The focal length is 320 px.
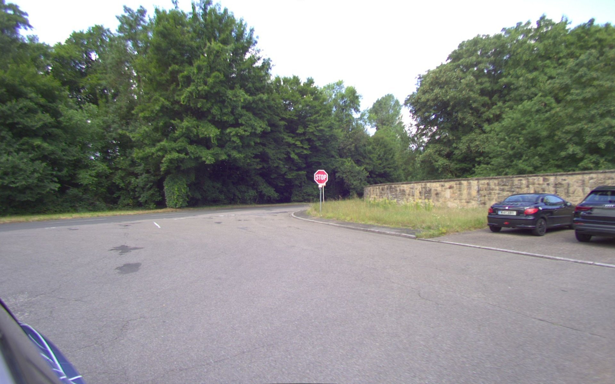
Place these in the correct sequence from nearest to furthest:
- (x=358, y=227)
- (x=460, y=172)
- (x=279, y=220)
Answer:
(x=358, y=227), (x=279, y=220), (x=460, y=172)

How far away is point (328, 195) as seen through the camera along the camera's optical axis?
59.4 meters

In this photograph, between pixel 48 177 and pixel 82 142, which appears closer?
pixel 48 177

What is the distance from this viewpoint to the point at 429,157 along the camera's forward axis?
3636cm

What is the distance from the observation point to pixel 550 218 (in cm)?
1070

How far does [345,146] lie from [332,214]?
4031 cm

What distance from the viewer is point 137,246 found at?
8.89 meters

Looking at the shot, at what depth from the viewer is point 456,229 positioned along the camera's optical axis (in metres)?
12.0

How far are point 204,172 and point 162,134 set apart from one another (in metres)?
5.25

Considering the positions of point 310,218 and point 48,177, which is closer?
point 310,218

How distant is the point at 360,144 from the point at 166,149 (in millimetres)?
40206

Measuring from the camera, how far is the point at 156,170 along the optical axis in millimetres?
30146

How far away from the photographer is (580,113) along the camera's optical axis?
26905 millimetres

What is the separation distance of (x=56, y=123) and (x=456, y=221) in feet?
108

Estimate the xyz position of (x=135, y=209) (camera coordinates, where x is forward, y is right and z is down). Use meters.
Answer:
(31.11, -16.30, 1.79)

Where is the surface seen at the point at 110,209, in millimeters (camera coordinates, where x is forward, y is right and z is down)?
(29740, -17949, 1658)

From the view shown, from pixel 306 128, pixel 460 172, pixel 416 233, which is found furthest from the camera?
pixel 306 128

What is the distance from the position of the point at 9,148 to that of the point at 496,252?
29.8 metres

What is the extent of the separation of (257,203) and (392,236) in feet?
98.8

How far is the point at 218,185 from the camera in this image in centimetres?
3158

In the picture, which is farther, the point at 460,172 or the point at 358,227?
the point at 460,172

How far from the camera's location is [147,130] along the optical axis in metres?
26.6

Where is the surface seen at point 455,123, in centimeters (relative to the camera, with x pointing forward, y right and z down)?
(3962, 1899, -812)
